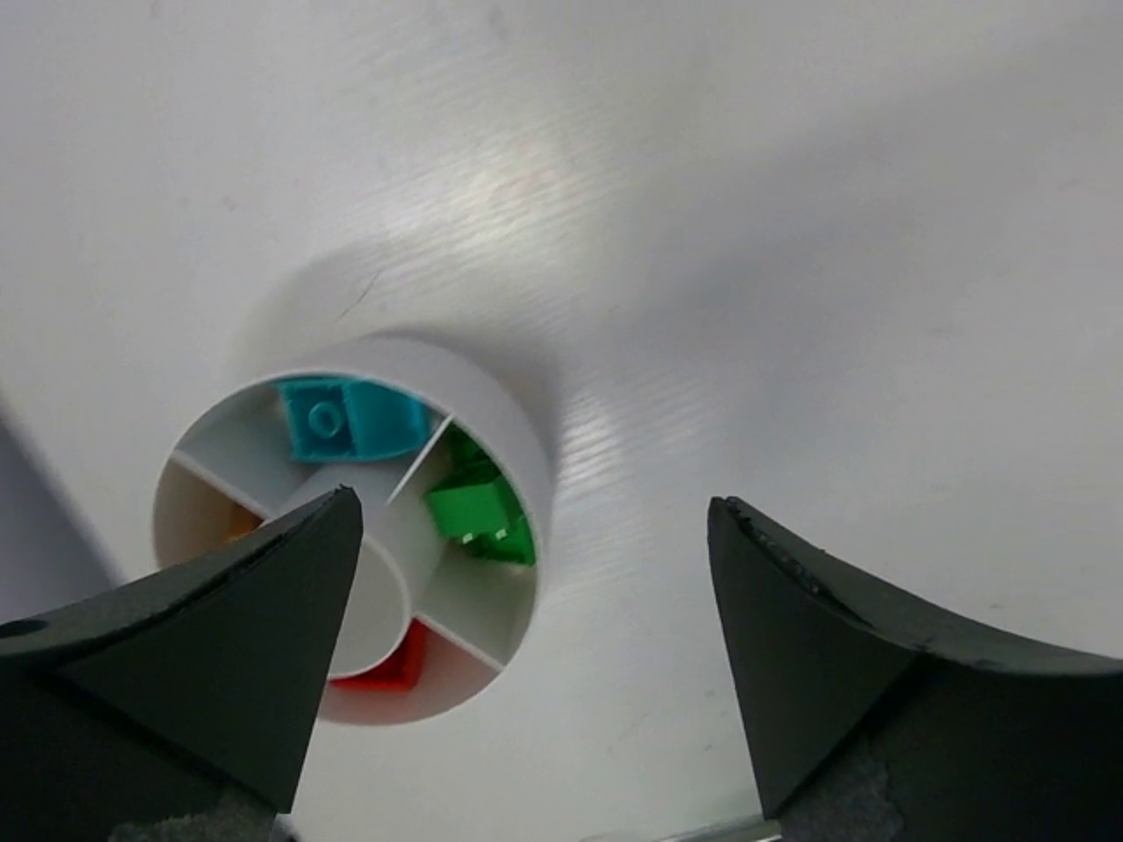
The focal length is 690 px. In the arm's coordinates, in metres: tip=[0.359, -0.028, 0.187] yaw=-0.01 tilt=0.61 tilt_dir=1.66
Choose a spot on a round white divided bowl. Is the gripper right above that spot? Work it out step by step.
Round white divided bowl: at (414, 574)
Where the gripper would land: (576, 359)
Gap right in the image ~ -0.049 m
Gap up in the image ~ -0.056 m
Image right, in the arm's axes = (cos(yaw), sin(yaw)) = (cos(-0.01), sin(-0.01)) = (1.000, -0.010)
Image up, in the arm's axes = (-sin(yaw), cos(yaw)) = (0.010, 1.000)
Move = gap right * image right + gap up * image up = -0.049 * (1.000, -0.010) + (-0.056) * (0.010, 1.000) = (-0.050, -0.056) m
New position = tip + move = (0.359, -0.028) + (-0.050, -0.056) = (0.309, -0.084) m
Length of the move = sqrt((-0.050)**2 + (-0.056)**2) = 0.075 m
Lined up (within 0.02 m)? 0.075 >= 0.02, so no
